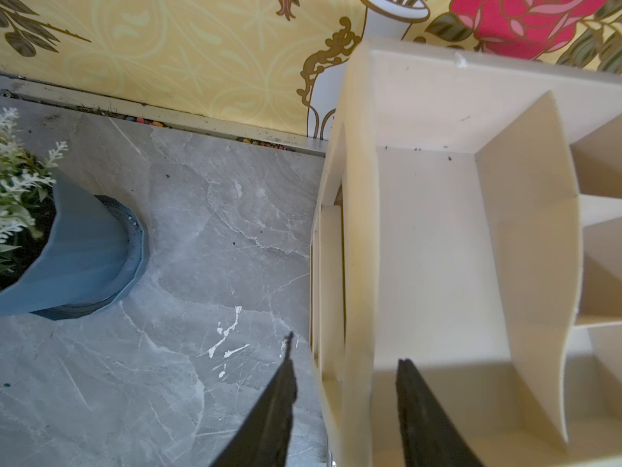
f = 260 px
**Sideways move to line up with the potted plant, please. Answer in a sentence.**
The lateral offset of the potted plant from the gripper fingertips is 22.2 cm left.

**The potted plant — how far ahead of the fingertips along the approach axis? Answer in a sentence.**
For the fingertips to be even with the potted plant, the arm must advance 11.3 cm.

